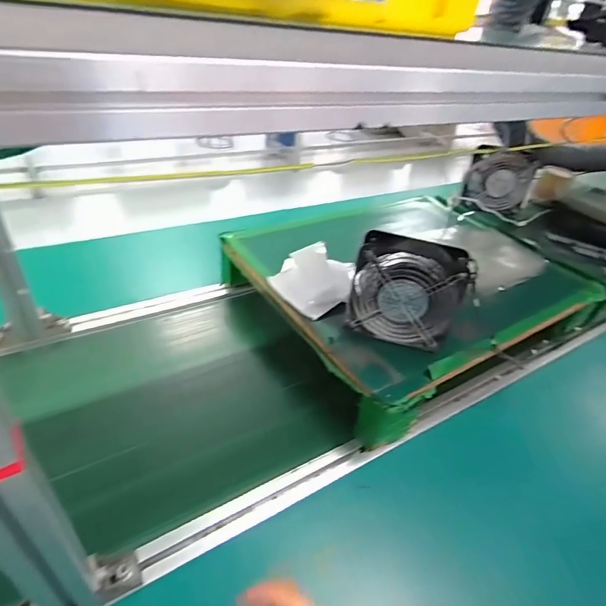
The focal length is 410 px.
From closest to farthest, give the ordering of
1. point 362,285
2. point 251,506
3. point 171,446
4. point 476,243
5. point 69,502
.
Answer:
point 251,506, point 362,285, point 69,502, point 171,446, point 476,243

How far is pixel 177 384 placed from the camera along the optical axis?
2.574ft

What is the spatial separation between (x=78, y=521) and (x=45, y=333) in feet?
1.046

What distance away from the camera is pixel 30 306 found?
669mm

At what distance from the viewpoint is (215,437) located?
0.795 m

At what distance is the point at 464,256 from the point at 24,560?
566 millimetres

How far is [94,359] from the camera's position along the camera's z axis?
28.09 inches

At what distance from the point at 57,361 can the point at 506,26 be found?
109.2cm

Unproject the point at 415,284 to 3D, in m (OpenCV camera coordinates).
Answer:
(0.154, -0.025, 0.553)

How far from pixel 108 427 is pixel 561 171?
127.0 centimetres

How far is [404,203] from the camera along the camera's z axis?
1183 millimetres

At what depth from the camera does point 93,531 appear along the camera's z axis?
0.677 metres

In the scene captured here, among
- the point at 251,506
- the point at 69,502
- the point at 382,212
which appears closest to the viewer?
the point at 251,506

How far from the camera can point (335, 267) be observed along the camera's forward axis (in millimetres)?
701

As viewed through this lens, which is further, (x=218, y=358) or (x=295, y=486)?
(x=218, y=358)

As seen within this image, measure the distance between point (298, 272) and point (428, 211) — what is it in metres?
0.616

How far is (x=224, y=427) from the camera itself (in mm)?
800

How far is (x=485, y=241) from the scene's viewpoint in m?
1.047

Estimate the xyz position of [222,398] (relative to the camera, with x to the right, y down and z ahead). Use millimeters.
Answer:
(-159, 190, 803)

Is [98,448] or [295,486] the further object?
[98,448]

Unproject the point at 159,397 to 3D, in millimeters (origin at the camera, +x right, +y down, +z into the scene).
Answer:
(-271, 180, 769)

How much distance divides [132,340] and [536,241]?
0.966 metres

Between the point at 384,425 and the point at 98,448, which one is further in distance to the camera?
the point at 98,448
